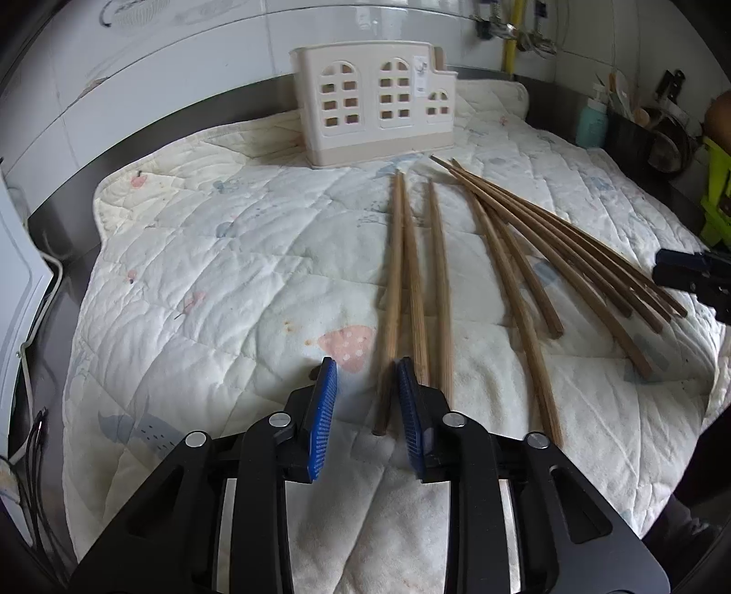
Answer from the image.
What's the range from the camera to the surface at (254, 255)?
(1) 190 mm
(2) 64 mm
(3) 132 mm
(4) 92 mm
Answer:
1
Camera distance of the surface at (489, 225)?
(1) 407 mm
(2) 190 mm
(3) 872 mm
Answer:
2
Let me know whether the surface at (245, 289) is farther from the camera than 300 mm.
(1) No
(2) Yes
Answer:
1
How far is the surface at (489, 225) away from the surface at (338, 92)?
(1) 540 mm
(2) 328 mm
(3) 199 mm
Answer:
3
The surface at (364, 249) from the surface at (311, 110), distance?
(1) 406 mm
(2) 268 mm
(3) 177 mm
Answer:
3
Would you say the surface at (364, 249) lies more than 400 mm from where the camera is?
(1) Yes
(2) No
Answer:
2
